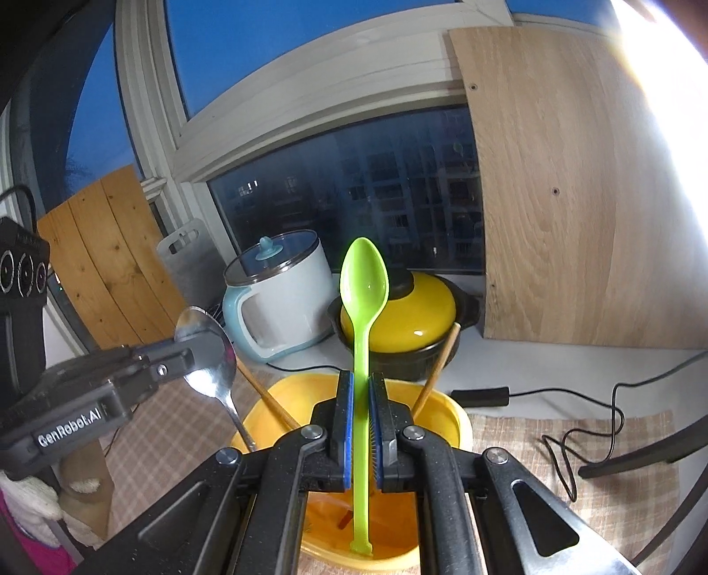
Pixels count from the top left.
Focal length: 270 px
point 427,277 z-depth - 0.342 metres
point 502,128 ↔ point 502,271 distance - 0.173 metres
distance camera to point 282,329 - 0.402 metres
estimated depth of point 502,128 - 0.213 metres
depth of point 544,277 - 0.276 metres
